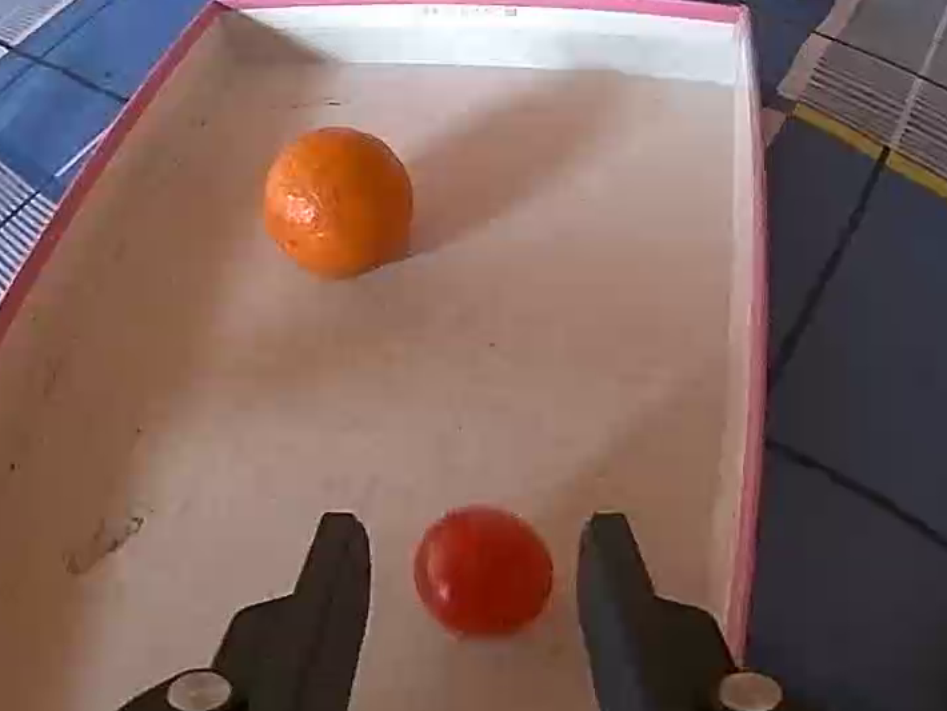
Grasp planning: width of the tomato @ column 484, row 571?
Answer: Roughly 2.6 centimetres.
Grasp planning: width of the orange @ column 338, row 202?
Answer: Roughly 3.8 centimetres.
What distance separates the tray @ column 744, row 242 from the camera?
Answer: Roughly 18.2 centimetres.
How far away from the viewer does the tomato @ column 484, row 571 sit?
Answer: Roughly 14.4 centimetres.
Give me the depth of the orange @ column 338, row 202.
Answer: Roughly 19.3 centimetres.
